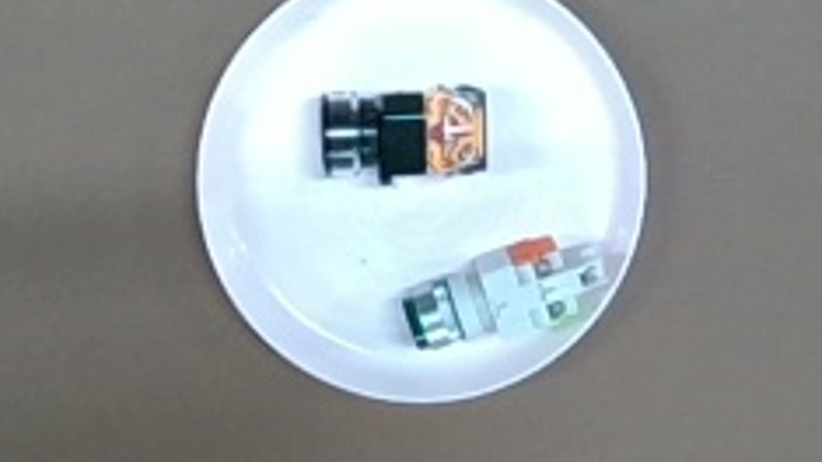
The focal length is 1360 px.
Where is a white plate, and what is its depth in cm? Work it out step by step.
Location: (281, 257)
Opposite edges: (197, 182), (645, 182)
Size in pixels = 645 - 197 = 448 px
Real size ≈ 18.5 cm
Depth = focal length · real size / size in pixels = 1360 · 18.5 / 448 = 56.2 cm
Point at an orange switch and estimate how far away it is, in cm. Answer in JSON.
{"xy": [404, 134], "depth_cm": 54.1}
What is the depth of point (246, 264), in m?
0.570
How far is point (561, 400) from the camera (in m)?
0.593
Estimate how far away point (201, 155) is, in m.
0.556
